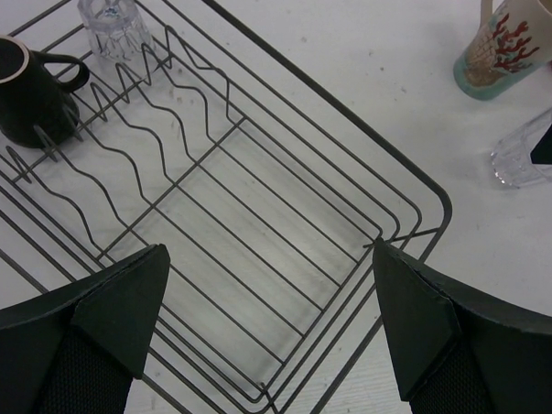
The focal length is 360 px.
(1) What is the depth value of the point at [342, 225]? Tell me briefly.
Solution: From where the picture was taken, the point at [342, 225] is about 39 cm away.
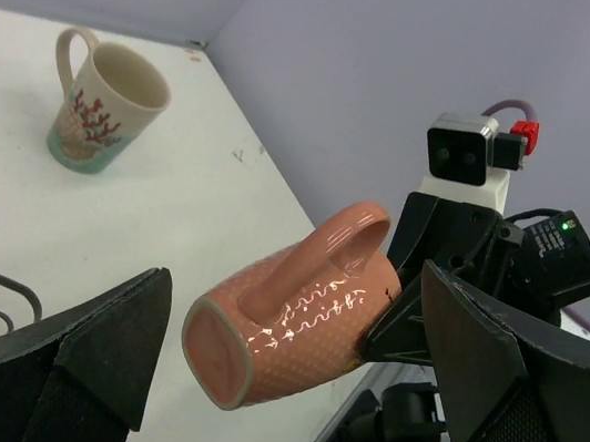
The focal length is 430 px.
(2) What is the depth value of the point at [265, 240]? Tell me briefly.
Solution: From where the picture was taken, the point at [265, 240] is about 72 cm away.
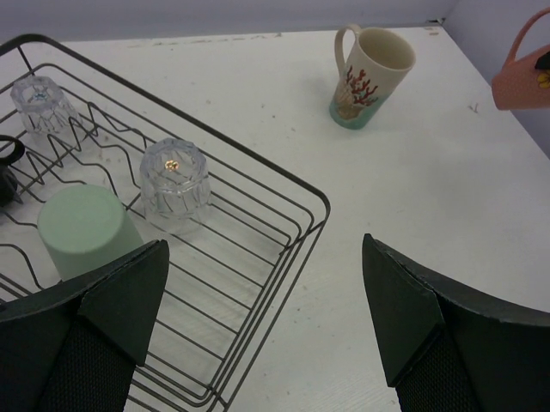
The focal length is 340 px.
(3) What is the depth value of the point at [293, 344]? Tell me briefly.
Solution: From where the picture was taken, the point at [293, 344] is about 39 cm away.
